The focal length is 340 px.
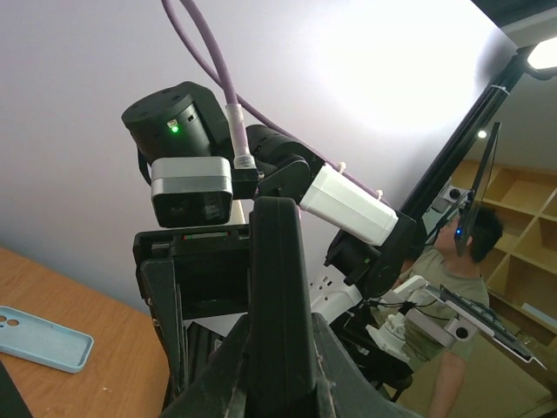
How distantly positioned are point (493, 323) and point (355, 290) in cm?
25.7

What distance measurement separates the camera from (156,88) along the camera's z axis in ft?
2.193

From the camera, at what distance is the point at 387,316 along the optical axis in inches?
58.71

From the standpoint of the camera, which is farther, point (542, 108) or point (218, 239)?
point (542, 108)

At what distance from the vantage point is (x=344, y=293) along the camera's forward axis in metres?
0.468

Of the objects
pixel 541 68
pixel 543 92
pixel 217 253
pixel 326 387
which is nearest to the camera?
pixel 326 387

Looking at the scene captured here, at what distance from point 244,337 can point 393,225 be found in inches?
15.54

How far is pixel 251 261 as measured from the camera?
7.9cm

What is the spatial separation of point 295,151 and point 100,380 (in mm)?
467

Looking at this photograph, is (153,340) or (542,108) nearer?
(153,340)

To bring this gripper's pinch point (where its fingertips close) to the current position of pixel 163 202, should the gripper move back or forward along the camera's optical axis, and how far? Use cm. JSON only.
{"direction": "forward", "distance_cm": 8.2}

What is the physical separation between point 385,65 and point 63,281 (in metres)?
0.792

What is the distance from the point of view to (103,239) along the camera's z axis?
28.28 inches

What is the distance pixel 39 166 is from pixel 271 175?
60.2 cm

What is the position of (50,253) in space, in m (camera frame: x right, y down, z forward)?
(-0.471, 0.092, 0.706)

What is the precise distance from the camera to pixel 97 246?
72.0 centimetres

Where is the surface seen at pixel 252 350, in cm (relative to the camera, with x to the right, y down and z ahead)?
(-0.4, 2.6, 6.4)

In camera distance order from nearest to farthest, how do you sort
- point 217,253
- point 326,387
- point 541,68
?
point 326,387
point 217,253
point 541,68

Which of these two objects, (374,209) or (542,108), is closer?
(374,209)

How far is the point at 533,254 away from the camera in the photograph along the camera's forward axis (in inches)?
132.46

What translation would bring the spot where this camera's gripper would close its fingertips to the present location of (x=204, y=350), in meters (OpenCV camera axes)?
(-0.153, 0.267, 0.633)

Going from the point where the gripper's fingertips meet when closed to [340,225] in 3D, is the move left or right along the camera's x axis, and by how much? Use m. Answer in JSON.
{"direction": "right", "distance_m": 0.073}

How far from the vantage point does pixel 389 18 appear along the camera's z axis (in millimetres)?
700

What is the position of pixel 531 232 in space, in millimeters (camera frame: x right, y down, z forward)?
(2604, 225, 3430)

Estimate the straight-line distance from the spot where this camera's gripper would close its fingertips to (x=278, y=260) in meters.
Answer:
0.030

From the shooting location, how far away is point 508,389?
2661 mm

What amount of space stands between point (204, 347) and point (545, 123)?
3.861 meters
